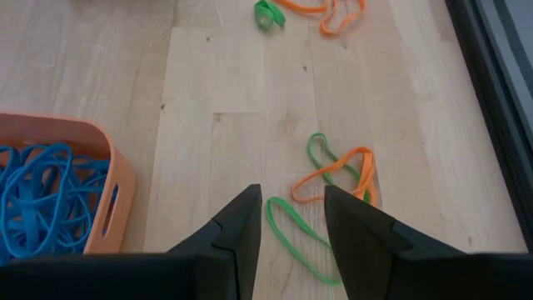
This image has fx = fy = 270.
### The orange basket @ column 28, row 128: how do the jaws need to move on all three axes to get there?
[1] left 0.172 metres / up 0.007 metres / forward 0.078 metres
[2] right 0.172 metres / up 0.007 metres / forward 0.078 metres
1

